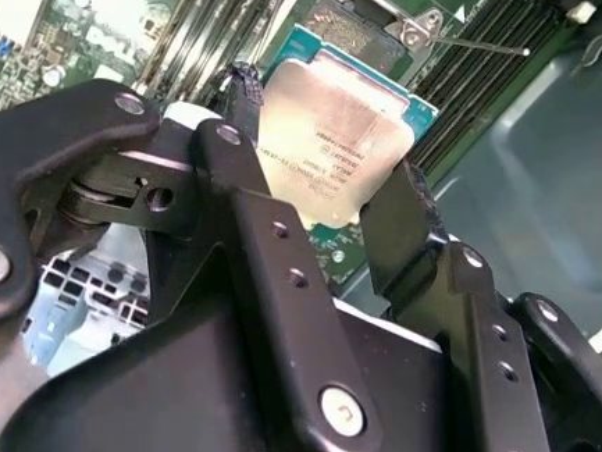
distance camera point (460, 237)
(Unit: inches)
It's about 11.1 inches away.

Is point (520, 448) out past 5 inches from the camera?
No.

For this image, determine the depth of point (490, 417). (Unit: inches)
Roughly 3.1 inches from the viewpoint.

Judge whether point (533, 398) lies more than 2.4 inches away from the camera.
Yes.

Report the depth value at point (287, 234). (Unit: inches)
Roughly 3.5 inches.

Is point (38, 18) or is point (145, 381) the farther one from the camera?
I'd go with point (38, 18).

